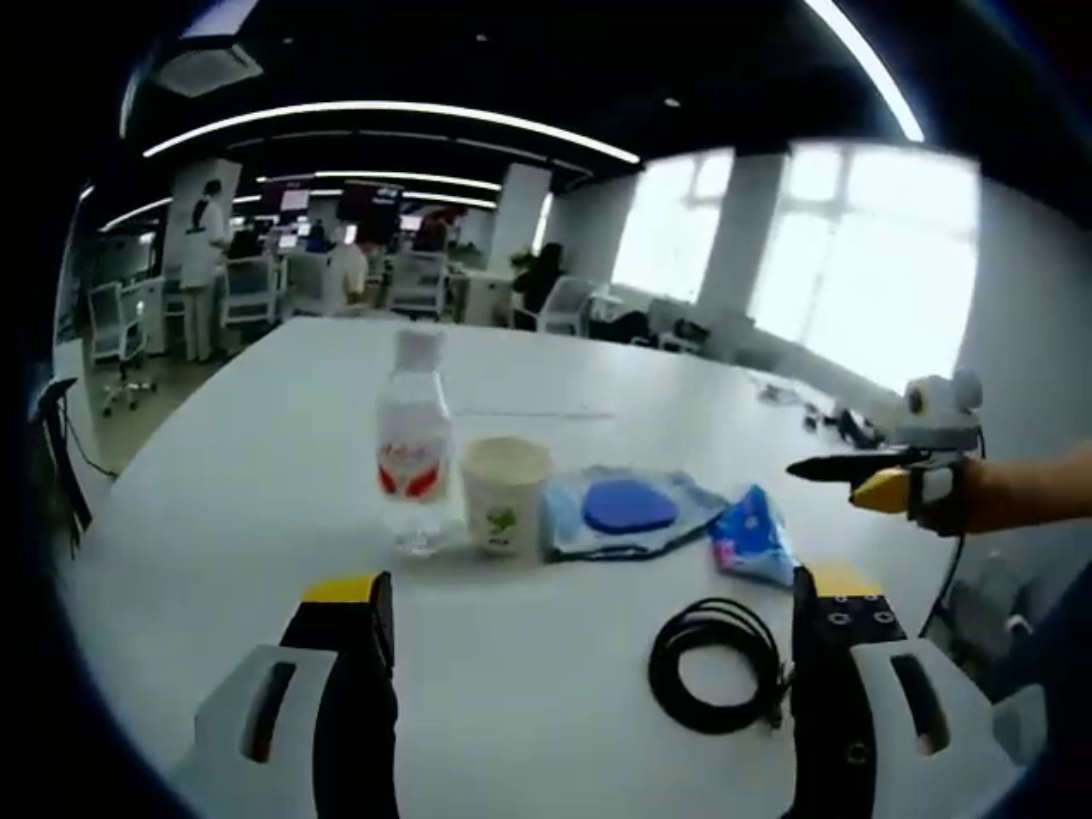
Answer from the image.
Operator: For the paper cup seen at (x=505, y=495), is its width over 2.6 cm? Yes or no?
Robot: Yes.
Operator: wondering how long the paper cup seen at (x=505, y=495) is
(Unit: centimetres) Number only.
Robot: 10.1
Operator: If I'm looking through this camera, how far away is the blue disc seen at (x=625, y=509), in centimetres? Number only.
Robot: 36.7
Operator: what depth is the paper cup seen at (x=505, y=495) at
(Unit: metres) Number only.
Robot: 0.253
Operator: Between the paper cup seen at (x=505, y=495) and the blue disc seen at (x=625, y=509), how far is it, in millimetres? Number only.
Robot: 156
